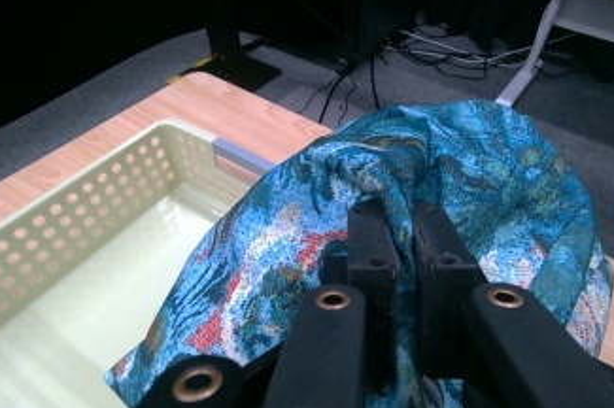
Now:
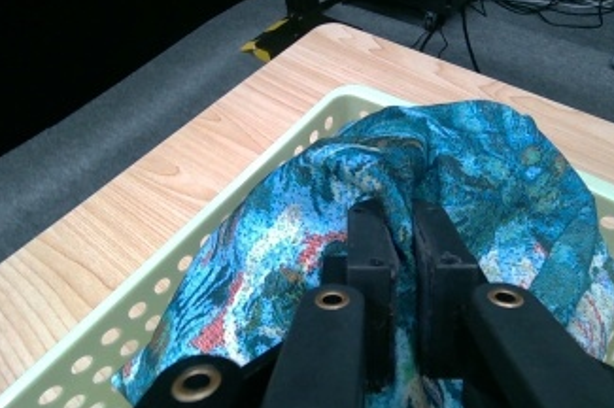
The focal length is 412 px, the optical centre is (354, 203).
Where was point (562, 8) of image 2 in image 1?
[455, 62]
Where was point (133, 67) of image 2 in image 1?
[55, 93]
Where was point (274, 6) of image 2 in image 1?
[202, 45]
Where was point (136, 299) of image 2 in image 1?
[1, 238]
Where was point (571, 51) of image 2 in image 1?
[459, 98]
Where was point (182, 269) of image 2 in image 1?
[36, 224]
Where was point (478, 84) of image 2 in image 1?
[293, 121]
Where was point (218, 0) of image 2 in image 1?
[145, 37]
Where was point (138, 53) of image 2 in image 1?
[61, 81]
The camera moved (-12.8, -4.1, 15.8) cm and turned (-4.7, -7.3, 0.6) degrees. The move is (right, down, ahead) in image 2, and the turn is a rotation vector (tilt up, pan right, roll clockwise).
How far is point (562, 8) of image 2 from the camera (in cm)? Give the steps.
In image 1: (455, 62)
Lens distortion: small
Corrected for the turn = (455, 62) rotated by (4.7, 7.3, -0.6) degrees = (515, 15)
Disparity in x = 515 - 562 = -47 px
Pixels from centre = 515 - 354 = 161 px
Depth = (focal length × move right - pixels from centre × move ahead) / disparity = (412 × (-12.8) - 161 × 15.8) / (-47) = (-5273.6 - 2543.8) / (-47) = -7817.4 / (-47) = 166.3 cm
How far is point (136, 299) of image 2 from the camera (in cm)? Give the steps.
In image 1: (1, 238)
Lens distortion: small
Corrected for the turn = (1, 238) rotated by (4.7, 7.3, -0.6) degrees = (85, 206)
Disparity in y = 206 - 299 = -93 px
Pixels from centre = 206 - 203 = 3 px
Depth = (focal length × move down - pixels from centre × move ahead) / disparity = (412 × (-4.1) - 3 × 15.8) / (-93) = (-1689.2 - 47.4) / (-93) = -1736.6 / (-93) = 18.7 cm
